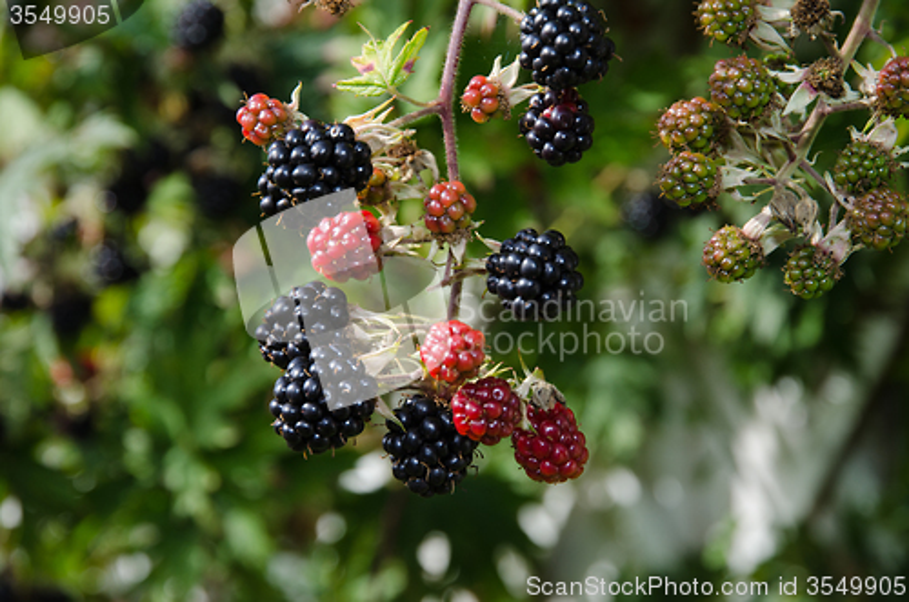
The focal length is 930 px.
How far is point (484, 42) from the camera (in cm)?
18.9
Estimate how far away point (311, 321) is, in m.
0.17
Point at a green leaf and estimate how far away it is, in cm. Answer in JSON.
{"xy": [384, 64], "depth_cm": 17.3}
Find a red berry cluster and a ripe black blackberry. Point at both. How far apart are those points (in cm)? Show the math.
Red berry cluster: at (551, 444), depth ≈ 17.0 cm
Ripe black blackberry: at (313, 166), depth ≈ 16.0 cm
Offset in the image plane ≈ 6.5 cm
Depth offset = 17.0 − 16.0 = 1.0 cm
Total distance = √(offset in the image plane² + depth offset²) = √(6.5² + 1.0²) = 6.6 cm
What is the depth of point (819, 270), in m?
0.17
